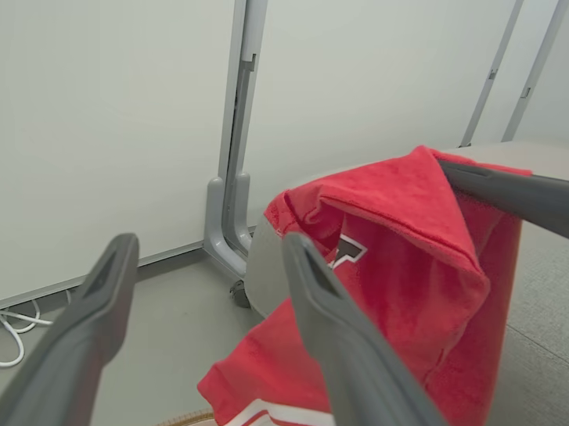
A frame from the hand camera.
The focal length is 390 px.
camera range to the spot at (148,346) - 696 mm
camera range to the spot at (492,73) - 1435 mm
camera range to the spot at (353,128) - 1089 mm
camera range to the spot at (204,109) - 749 mm
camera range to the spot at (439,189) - 185 mm
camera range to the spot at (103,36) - 559 mm
